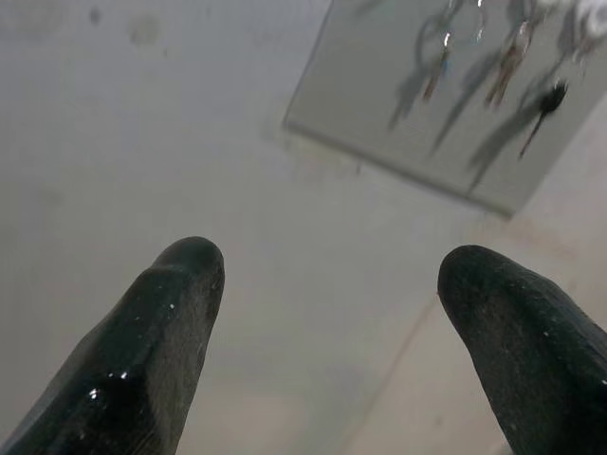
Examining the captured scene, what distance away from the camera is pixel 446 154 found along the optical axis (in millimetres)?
422

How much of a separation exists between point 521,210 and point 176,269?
1.585 feet

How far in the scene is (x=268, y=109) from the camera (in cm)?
39.3

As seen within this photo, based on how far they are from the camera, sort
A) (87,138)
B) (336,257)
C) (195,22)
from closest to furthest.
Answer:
1. (195,22)
2. (87,138)
3. (336,257)

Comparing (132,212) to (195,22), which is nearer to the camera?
(195,22)

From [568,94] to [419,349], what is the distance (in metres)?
0.38

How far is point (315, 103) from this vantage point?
0.39 m

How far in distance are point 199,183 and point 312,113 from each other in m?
0.15

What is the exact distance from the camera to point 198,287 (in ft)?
0.27

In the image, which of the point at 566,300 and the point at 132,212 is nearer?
the point at 566,300

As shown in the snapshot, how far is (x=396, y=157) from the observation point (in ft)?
1.38

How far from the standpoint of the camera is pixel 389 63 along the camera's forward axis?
37.5 cm

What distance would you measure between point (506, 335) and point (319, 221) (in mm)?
383

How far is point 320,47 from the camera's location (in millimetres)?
368

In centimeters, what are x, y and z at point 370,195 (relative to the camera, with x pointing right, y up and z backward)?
(7.2, 3.9, -44.3)

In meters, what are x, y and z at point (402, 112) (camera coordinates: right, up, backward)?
(0.098, 0.122, -0.397)

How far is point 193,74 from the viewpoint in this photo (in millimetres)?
375

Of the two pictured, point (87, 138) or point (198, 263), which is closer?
point (198, 263)

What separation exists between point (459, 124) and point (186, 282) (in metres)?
0.40

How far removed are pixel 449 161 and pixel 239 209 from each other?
0.24 meters

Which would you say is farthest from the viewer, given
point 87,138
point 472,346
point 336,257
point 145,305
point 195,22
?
point 336,257

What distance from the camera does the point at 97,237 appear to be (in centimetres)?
44.9

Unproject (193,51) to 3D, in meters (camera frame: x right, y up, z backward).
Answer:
(-0.110, 0.172, -0.367)
